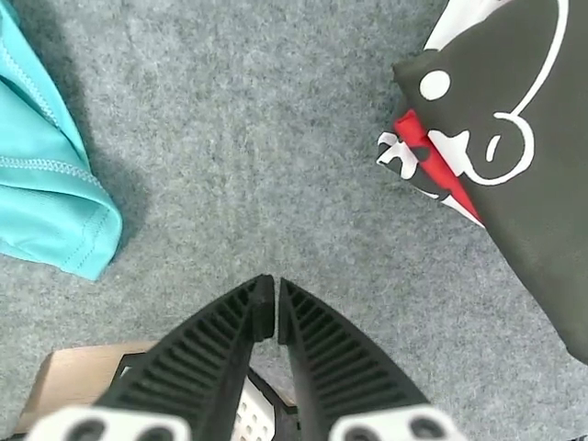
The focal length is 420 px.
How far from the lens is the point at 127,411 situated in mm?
76

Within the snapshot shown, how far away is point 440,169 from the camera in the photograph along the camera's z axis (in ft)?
0.596

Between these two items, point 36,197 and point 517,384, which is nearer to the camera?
point 36,197

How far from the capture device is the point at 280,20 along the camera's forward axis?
206 millimetres

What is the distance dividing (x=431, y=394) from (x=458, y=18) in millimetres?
219

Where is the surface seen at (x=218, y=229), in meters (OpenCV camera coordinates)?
(-0.041, 0.007, 0.234)

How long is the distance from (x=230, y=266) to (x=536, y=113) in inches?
6.54

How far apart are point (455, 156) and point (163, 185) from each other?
14.8 centimetres

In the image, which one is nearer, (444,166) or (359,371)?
(359,371)

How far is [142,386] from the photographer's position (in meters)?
0.083

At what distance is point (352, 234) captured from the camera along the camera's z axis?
238 mm

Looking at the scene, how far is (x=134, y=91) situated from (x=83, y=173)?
4.9cm

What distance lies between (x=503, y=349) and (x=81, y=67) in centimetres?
29.0

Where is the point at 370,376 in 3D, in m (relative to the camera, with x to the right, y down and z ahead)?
(0.017, 0.034, 0.088)

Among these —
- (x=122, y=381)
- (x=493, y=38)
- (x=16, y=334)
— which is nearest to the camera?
(x=122, y=381)

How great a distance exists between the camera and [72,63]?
0.681ft

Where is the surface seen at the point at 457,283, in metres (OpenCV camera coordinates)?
(0.100, 0.040, 0.249)

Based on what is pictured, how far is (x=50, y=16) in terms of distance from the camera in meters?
0.201

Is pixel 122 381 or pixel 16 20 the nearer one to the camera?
pixel 122 381

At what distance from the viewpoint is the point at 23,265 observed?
0.236 meters

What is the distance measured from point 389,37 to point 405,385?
7.02 inches

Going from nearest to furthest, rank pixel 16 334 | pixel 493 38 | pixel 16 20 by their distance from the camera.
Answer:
pixel 493 38 < pixel 16 20 < pixel 16 334

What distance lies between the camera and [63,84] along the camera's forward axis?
0.210m
